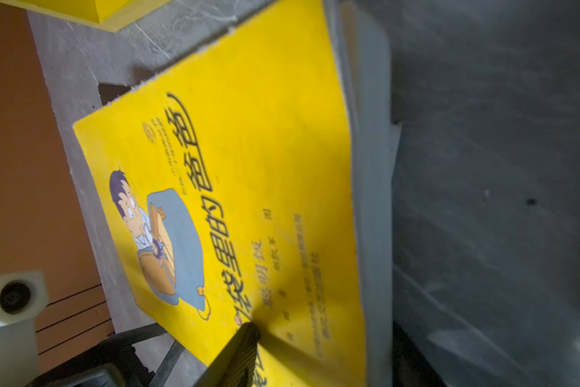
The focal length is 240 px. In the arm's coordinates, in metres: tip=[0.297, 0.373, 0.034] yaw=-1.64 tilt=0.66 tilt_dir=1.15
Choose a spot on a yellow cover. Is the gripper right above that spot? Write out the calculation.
Yellow cover: pixel (218, 152)
Where the gripper would land: (316, 335)
Gap right in the picture: about -0.030 m
Gap up in the picture: about 0.067 m
Picture right, in the arm's axes = (cos(yaw), sin(yaw)) = (cos(-1.64), sin(-1.64)) = (-0.069, -0.998)
Picture up, in the arm's axes = (-sin(yaw), cos(yaw)) = (0.998, -0.069)
Move = gap right * picture right + gap up * picture up = -0.030 * (-0.069, -0.998) + 0.067 * (0.998, -0.069) = (0.069, 0.025) m
New position = tip + move = (0.297, 0.373) + (0.069, 0.025) = (0.366, 0.398) m
Length of the move = sqrt(0.069^2 + 0.025^2) = 0.073 m
Lined up (within 0.02 m)? 0.073 >= 0.02, so no
